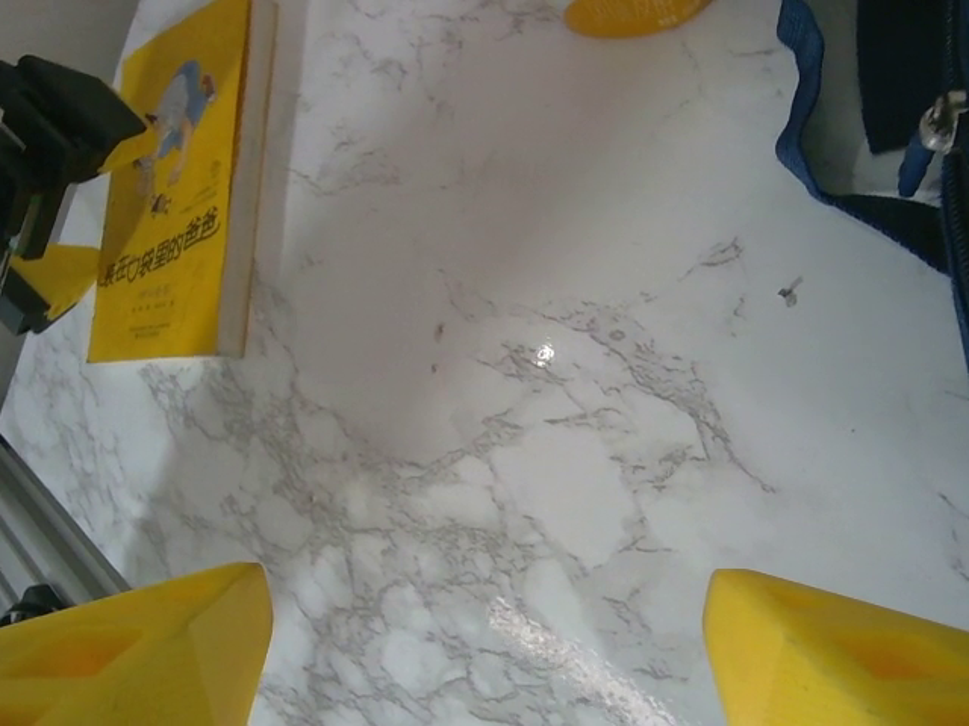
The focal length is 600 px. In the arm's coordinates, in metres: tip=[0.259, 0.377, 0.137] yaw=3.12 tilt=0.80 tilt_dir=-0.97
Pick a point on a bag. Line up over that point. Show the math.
Bag: at (910, 41)
Where the gripper would land: (678, 539)
Gap right in the picture ≈ 0.078 m
Gap up in the picture ≈ 0.147 m
Picture right, in the arm's axes = (cos(yaw), sin(yaw)) = (cos(3.12), sin(3.12)) = (-1.000, 0.022)
Picture up, in the arm's axes = (-sin(yaw), cos(yaw)) = (-0.022, -1.000)
Move = gap right * picture right + gap up * picture up = 0.078 * (-1.000, 0.022) + 0.147 * (-0.022, -1.000) = (-0.081, -0.145) m
Target = tip + move = (0.259, 0.377) + (-0.081, -0.145) = (0.178, 0.232) m
Distance to move = sqrt((-0.081)^2 + (-0.145)^2) = 0.166 m
Lined up already (within 0.02 m)? 0.166 >= 0.02, so no
